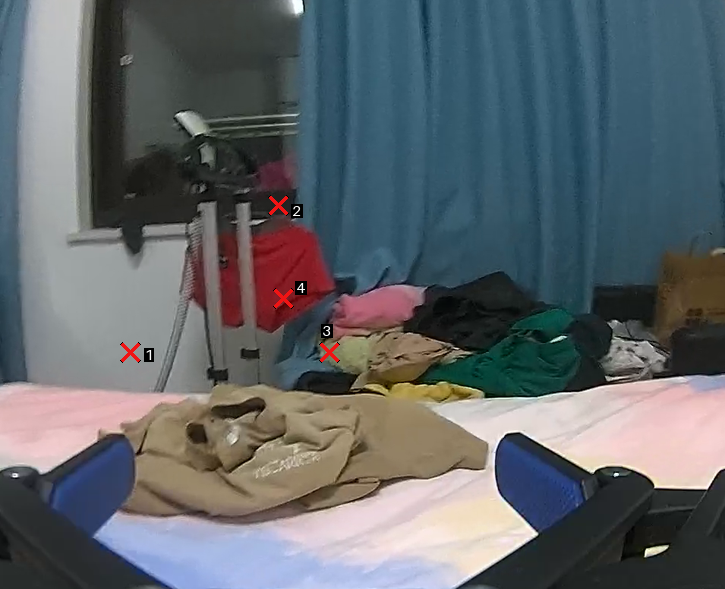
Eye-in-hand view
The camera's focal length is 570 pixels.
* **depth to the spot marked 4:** 5 ft
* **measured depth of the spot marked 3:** 5 ft
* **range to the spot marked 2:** 6 ft
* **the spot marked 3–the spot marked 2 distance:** 2 ft
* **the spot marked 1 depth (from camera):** 6 ft
